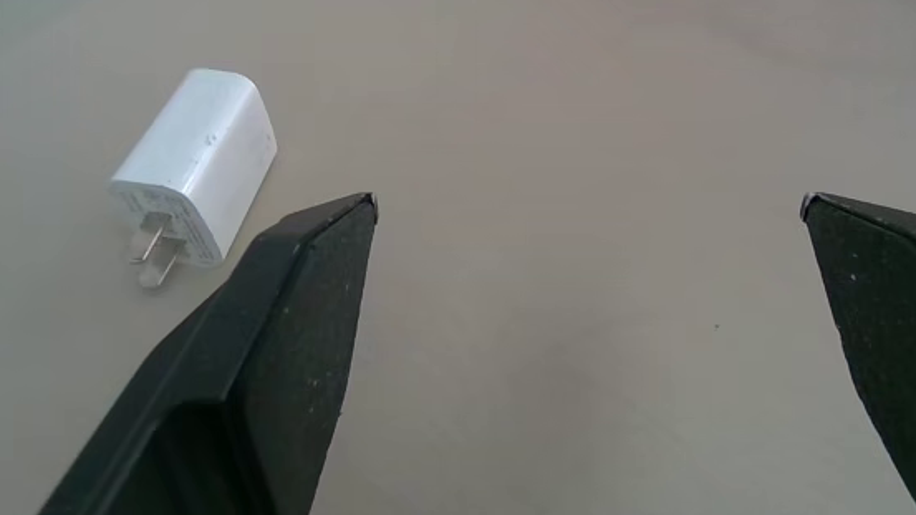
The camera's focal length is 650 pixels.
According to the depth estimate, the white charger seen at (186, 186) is 6.3 in from the camera.
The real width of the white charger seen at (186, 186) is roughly 1.3 in.
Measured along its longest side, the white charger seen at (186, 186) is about 2.4 in.
